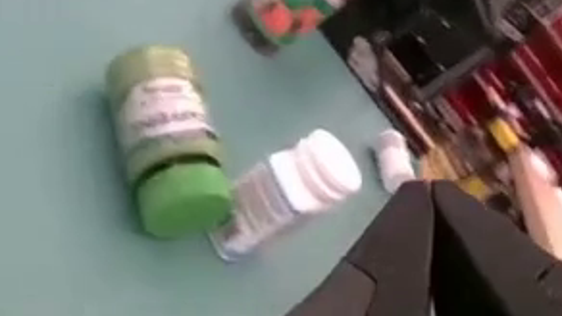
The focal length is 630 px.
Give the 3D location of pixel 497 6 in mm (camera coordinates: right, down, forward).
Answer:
(196, -136, 537)

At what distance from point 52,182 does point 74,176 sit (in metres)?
0.014

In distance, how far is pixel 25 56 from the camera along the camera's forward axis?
33.3 cm

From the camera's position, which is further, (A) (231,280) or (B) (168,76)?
(A) (231,280)

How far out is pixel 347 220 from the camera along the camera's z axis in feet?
1.733

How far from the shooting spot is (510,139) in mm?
619

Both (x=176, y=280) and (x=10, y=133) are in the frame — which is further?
(x=176, y=280)

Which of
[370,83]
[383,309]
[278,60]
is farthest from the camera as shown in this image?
[370,83]

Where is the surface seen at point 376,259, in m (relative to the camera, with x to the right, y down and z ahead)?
(0.012, 0.012, 0.075)

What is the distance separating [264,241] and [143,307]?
82 millimetres

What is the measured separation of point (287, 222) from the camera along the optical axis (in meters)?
0.351

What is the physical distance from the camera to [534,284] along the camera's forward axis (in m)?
0.066

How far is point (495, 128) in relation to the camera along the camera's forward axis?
2.088 ft

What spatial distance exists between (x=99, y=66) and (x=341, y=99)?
1.190 feet

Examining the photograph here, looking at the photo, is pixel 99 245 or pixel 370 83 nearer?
pixel 99 245

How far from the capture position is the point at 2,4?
339mm

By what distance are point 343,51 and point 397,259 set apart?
698mm

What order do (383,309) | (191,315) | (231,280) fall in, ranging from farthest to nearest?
1. (231,280)
2. (191,315)
3. (383,309)

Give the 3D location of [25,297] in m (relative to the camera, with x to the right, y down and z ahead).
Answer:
(-0.096, 0.053, 0.259)

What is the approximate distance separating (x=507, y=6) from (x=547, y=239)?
26.7 centimetres

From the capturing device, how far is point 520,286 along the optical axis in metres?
0.067

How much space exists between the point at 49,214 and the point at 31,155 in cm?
3.1

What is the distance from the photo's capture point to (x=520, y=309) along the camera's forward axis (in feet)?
0.203
